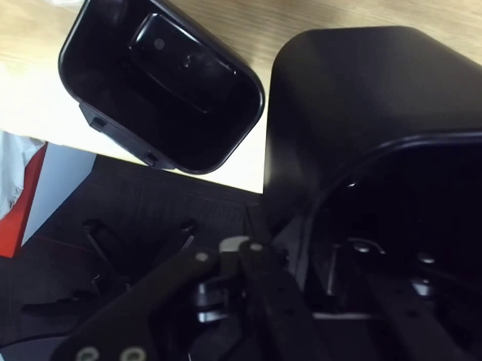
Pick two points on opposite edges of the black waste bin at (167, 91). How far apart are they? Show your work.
Actual span ≈ 18.7 cm
Opposite edges: (75, 22), (237, 145)
Apparent span = √((237 − 75)² + (145 − 22)²) = 203 px
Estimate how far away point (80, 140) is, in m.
0.572
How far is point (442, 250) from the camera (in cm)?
22.2
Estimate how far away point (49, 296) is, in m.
1.689
